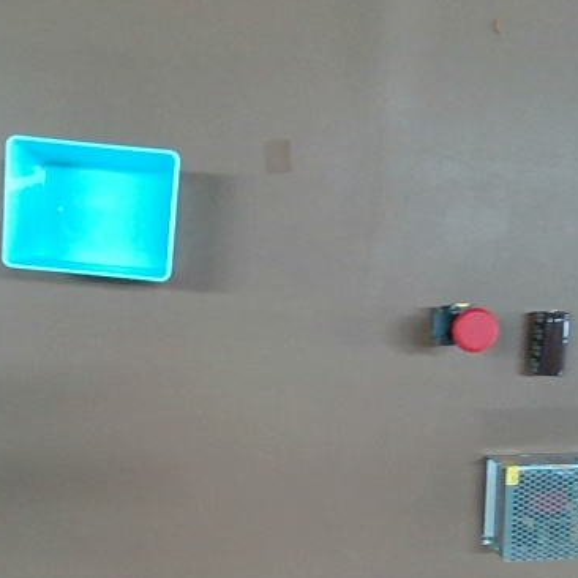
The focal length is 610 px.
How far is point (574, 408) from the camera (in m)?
0.615
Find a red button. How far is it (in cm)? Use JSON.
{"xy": [474, 332], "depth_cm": 52.4}
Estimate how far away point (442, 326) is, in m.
0.576
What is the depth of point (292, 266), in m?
0.590
